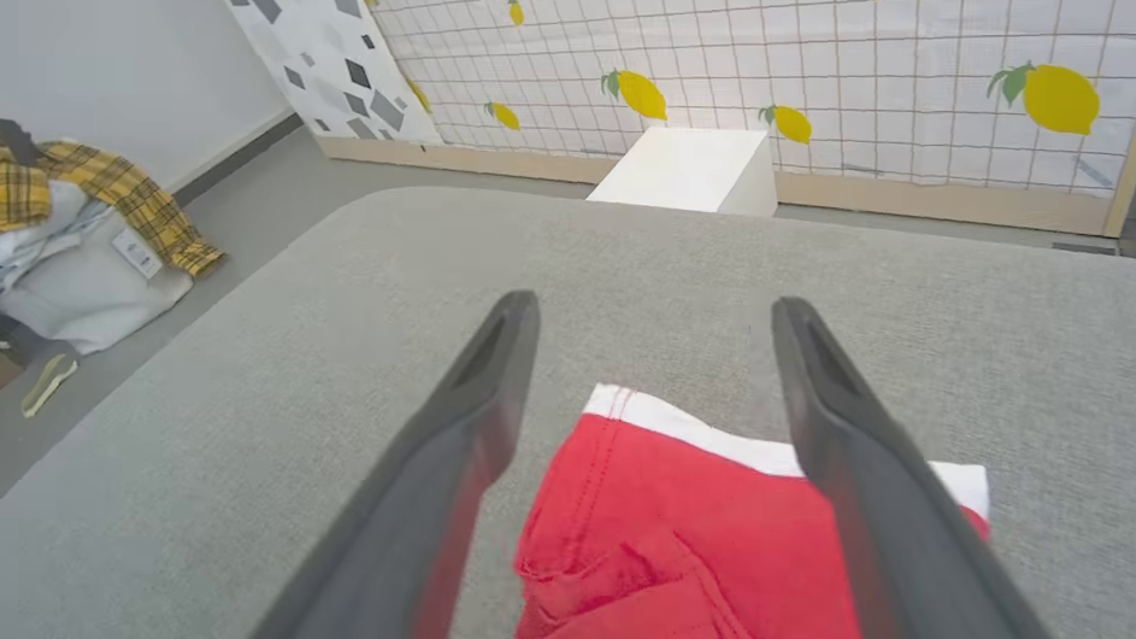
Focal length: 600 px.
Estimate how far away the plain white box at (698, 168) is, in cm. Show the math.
Actual size ≈ 24.5 cm
Edges: (617, 163), (772, 174)
Size in the image = √((772 − 617)² + (174 − 163)²) = 155 px
Depth = focal length × actual size ÷ size in the image = 600 × 24.5 ÷ 155 = 94.8 cm
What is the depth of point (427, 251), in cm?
50.4
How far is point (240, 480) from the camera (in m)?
0.36
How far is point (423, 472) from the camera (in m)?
0.07
